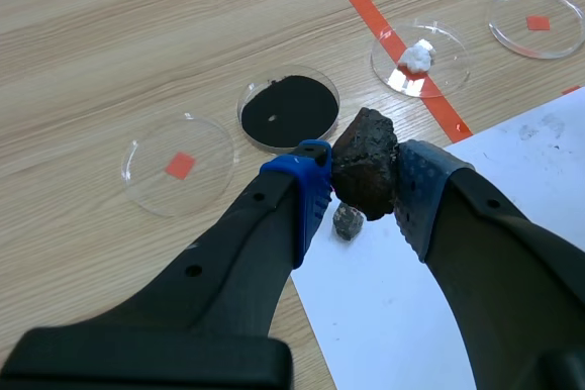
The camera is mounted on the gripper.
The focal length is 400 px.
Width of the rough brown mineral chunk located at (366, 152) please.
2.3 centimeters
